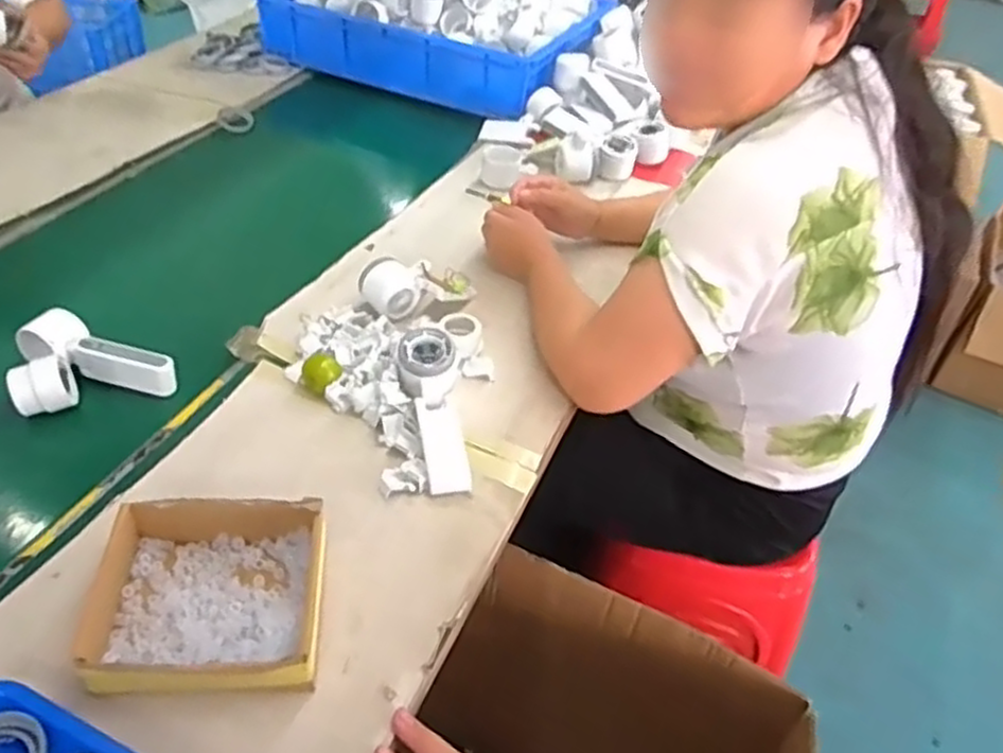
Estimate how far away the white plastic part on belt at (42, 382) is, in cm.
73.3
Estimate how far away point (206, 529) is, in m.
0.539
